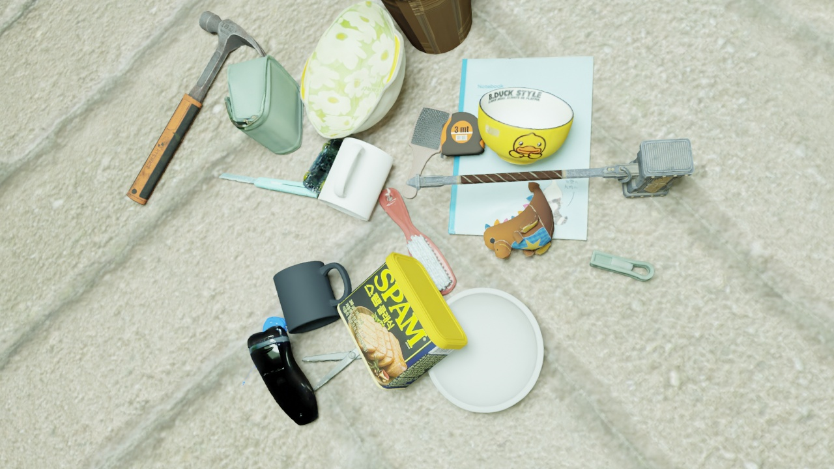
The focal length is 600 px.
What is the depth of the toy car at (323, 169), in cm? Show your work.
Edges: (333, 138), (310, 190)
True size across the view ≈ 8.1 cm
Apparent size = √((333 − 310)² + (190 − 138)²) = 57 px
Depth = focal length × true size / apparent size = 600 × 8.1 / 57 = 85.3 cm
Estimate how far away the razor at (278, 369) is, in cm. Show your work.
Edges: (263, 331), (305, 424)
True size across the view ≈ 13.4 cm
Apparent size = √((305 − 263)² + (424 − 331)²) = 102 px
Depth = focal length × true size / apparent size = 600 × 13.4 / 102 = 78.8 cm
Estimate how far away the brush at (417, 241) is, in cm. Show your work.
Edges: (381, 191), (452, 290)
True size across the view ≈ 16.3 cm
Apparent size = √((452 − 381)² + (290 − 191)²) = 122 px
Depth = focal length × true size / apparent size = 600 × 16.3 / 122 = 80.2 cm
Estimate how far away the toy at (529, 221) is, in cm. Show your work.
Edges: (547, 201), (496, 256)
True size across the view ≈ 9.6 cm
Apparent size = √((547 − 496)² + (256 − 201)²) = 75 px
Depth = focal length × true size / apparent size = 600 × 9.6 / 75 = 76.8 cm
